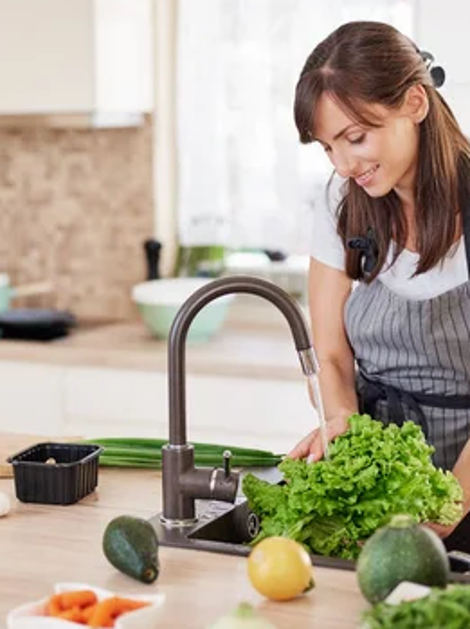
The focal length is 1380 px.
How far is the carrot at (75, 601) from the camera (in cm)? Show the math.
Edge pixels: (48, 603), (97, 598)
True span ≈ 6.4 cm
Span in the image = √((97 - 48)² + (603 - 598)²) = 49 px
Distance from the camera = focal length × true span / span in the image = 1380 × 6.4 / 49 = 180.2 cm
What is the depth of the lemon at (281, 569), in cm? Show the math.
Edge pixels: (247, 569), (312, 569)
True span ≈ 9.0 cm
Span in the image = 312 - 247 = 65 px
Distance from the camera = focal length × true span / span in the image = 1380 × 9.0 / 65 = 191.1 cm
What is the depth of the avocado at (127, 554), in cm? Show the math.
Edge pixels: (130, 515), (131, 578)
True span ≈ 9.0 cm
Span in the image = √((131 - 130)² + (578 - 515)²) = 63 px
Distance from the camera = focal length × true span / span in the image = 1380 × 9.0 / 63 = 197.1 cm
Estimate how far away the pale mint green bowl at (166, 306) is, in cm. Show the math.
Edge pixels: (131, 294), (233, 300)
True span ≈ 31.4 cm
Span in the image = √((233 - 131)² + (300 - 294)²) = 102 px
Distance from the camera = focal length × true span / span in the image = 1380 × 31.4 / 102 = 424.8 cm
